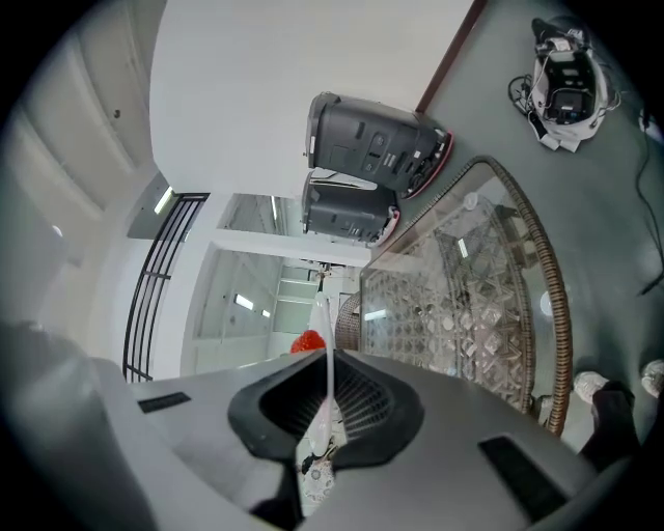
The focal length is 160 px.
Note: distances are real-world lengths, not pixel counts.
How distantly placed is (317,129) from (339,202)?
0.730m

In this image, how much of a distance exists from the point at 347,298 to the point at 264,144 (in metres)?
2.154

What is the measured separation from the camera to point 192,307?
148.2 cm

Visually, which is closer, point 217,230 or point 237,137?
point 237,137

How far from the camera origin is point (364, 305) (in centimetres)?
61.6

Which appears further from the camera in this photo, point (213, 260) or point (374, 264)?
point (213, 260)

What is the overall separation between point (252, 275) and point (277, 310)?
1458 millimetres

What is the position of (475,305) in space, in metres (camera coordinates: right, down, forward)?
(0.222, 0.056, 0.189)

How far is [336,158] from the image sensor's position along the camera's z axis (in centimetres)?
101.7

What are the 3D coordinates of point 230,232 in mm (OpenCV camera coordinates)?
(-1378, -499, 1895)

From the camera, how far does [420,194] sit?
116.3 cm

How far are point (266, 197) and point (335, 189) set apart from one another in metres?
3.403

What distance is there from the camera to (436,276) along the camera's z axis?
28.7cm

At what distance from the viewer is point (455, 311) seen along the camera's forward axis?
0.740 feet

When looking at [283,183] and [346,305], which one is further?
[283,183]

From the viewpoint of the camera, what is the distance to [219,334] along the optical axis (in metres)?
2.413

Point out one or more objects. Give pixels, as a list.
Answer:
- red berry (306,342)
- plate (329,342)

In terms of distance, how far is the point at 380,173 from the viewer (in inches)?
43.29
